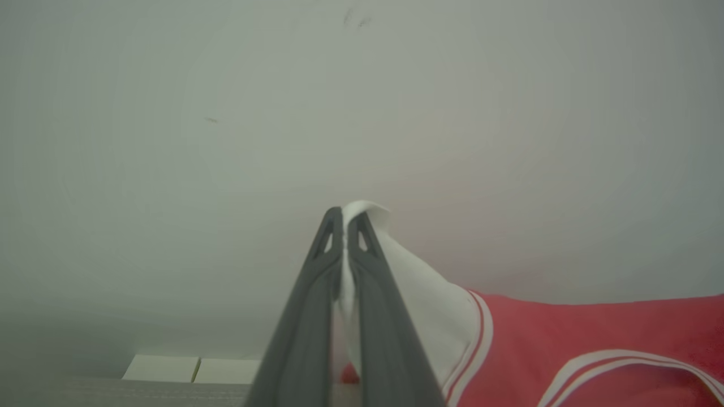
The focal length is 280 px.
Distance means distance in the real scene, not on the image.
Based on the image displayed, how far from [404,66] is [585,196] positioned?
255 millimetres

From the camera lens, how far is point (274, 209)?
0.969ft

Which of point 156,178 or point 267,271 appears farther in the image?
point 267,271

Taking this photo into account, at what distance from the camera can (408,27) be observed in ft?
0.733

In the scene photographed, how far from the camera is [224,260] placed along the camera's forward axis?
1.064ft

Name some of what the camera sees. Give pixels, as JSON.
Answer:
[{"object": "garment", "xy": [594, 345]}]

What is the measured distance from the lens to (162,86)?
0.235 m

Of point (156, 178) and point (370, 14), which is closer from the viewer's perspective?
point (370, 14)

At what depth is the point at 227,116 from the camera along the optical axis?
24.9 centimetres

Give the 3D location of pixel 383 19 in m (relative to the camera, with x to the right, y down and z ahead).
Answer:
(0.018, -0.141, 0.220)

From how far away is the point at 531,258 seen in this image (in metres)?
0.345

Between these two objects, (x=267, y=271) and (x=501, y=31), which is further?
(x=267, y=271)

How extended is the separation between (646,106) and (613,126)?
0.119 feet

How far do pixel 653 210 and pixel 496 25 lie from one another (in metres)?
0.307

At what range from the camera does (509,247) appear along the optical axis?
0.335 meters

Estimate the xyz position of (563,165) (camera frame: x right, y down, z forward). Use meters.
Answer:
(0.215, -0.030, 0.288)

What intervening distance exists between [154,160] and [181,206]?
0.053 metres

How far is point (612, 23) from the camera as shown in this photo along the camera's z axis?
22.7cm
